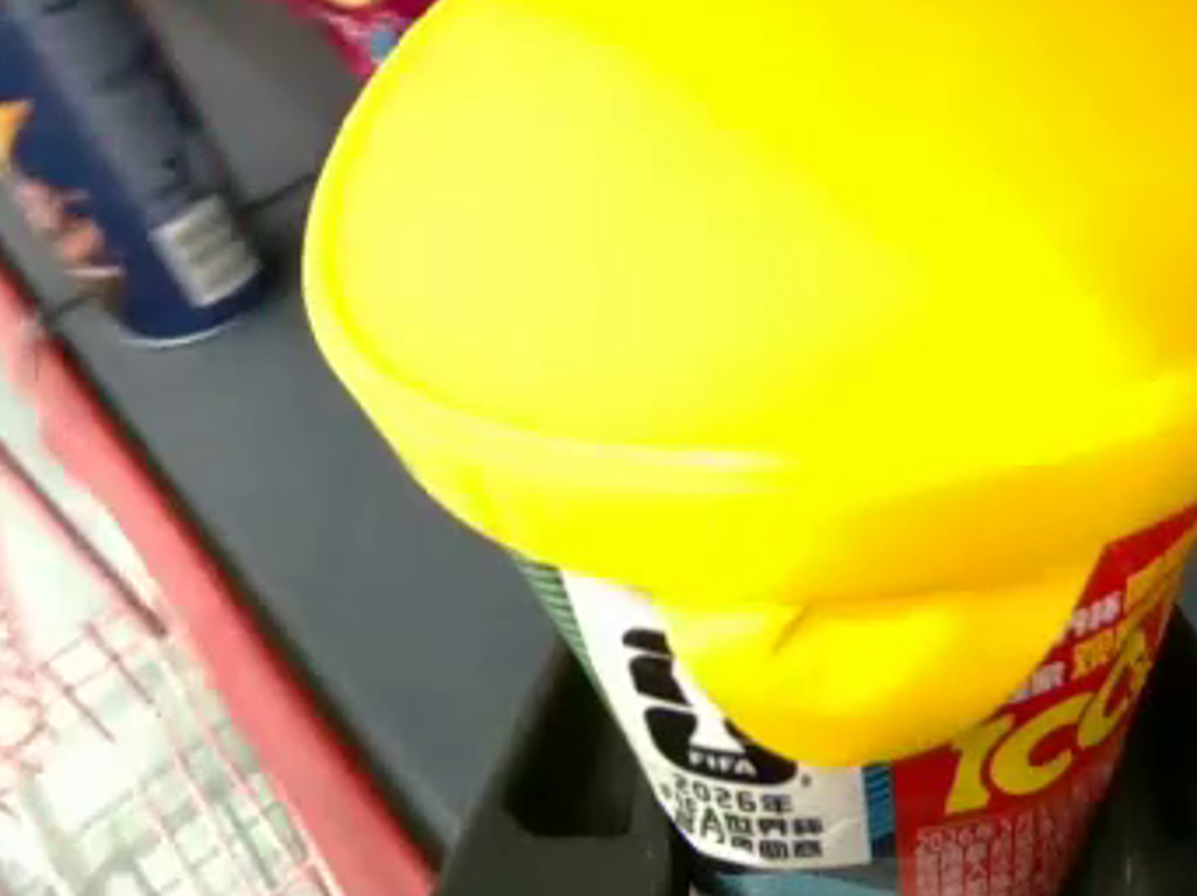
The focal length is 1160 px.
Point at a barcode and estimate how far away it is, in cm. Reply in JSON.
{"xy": [208, 253], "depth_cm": 40.7}
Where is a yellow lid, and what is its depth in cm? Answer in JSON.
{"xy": [852, 215], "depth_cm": 5.9}
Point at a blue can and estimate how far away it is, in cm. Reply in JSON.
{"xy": [5, 5], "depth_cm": 32.0}
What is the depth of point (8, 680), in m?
0.670
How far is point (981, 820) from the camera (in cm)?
7.7
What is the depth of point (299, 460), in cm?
38.1
